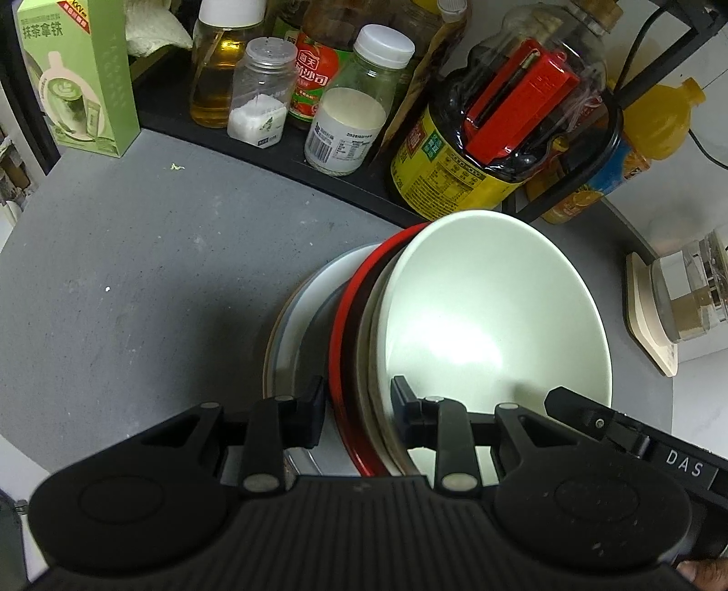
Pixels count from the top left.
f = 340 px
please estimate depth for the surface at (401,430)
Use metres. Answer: about 0.108 metres
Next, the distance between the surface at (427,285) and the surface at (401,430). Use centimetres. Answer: about 9.1 centimetres
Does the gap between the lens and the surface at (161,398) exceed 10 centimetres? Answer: yep
